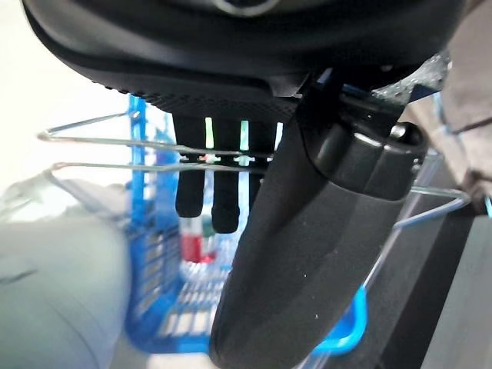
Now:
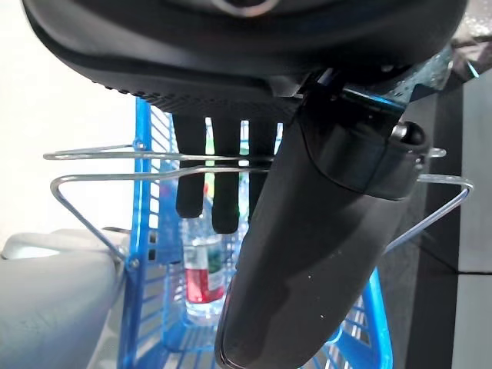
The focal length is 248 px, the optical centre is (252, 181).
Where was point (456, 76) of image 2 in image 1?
[468, 206]
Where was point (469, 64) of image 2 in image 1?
[485, 199]
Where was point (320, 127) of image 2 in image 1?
on the gripper
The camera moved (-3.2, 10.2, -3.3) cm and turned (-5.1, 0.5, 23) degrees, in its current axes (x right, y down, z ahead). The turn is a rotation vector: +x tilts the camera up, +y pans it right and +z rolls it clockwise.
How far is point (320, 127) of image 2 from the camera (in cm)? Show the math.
Match in image 1: it moves with the camera, so can't triangulate
Depth ~ 6.6 cm
